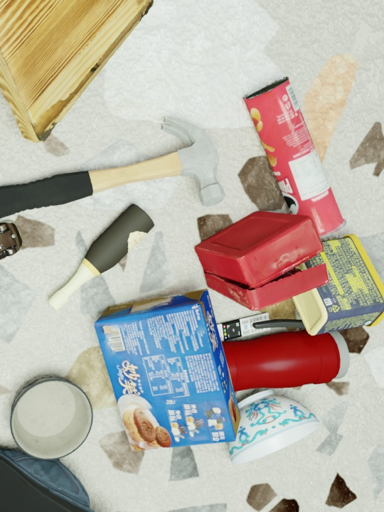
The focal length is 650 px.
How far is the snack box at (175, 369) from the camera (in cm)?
91.7
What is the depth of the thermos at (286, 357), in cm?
98.6
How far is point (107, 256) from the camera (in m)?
0.89
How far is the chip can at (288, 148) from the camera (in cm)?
95.8
